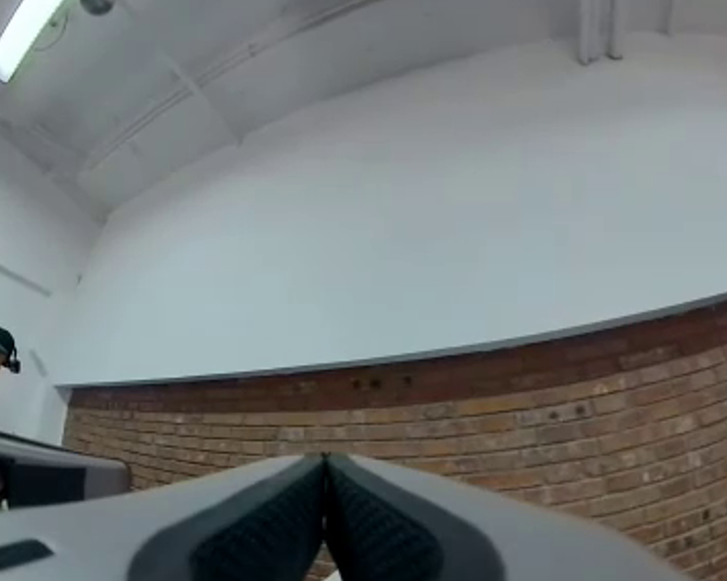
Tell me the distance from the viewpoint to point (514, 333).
88.7 centimeters.
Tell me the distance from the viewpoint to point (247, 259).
139.6 centimeters.
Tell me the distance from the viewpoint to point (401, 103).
156.8 centimeters.
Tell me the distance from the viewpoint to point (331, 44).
156.7 centimeters.
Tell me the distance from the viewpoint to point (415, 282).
106.7 centimeters.
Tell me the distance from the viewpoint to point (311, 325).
112.3 centimeters.
